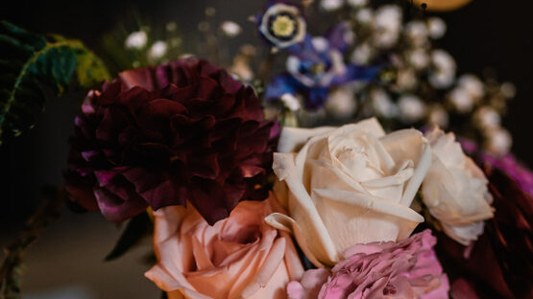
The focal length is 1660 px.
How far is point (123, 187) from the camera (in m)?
0.658
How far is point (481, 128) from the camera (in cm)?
81.0
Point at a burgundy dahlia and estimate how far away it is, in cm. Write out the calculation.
Position in the image: (169, 142)
Edges: (69, 156), (276, 130)
Span in pixels = √((276 − 69)² + (156 − 130)²) = 209 px
Real span ≈ 8.2 cm
Distance = focal length × real span ÷ span in pixels = 1660 × 8.2 ÷ 209 = 65.1 cm
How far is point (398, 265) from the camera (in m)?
0.654
